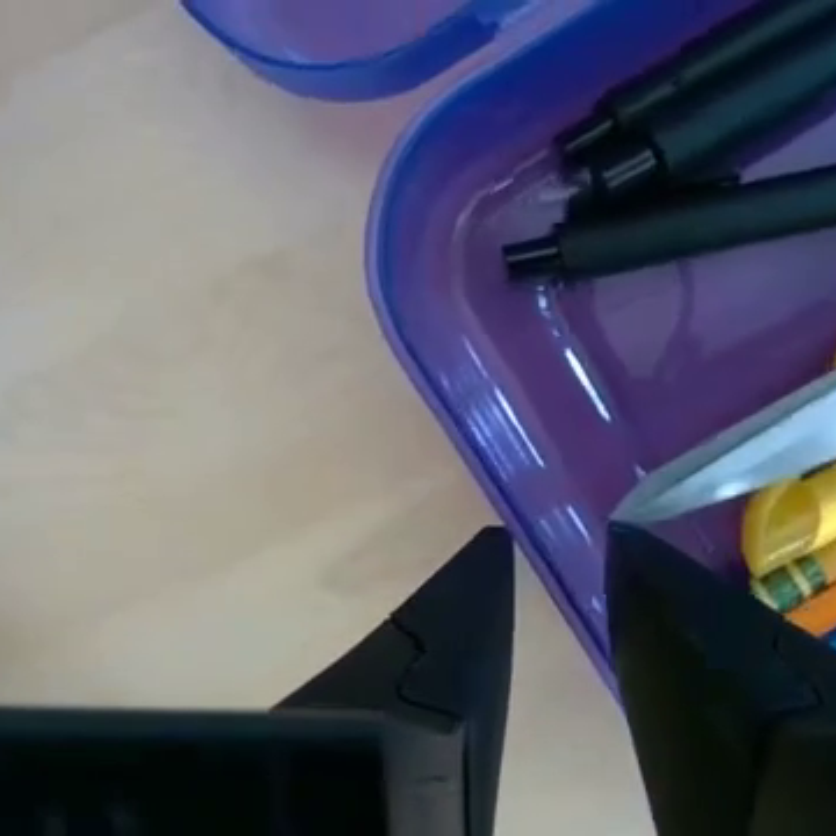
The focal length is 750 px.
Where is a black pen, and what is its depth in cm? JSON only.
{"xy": [686, 140], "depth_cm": 12.3}
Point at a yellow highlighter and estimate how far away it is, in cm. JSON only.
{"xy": [811, 509], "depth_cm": 12.4}
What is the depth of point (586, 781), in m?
0.16
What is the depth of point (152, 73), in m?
0.13
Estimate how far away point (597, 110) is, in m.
0.13
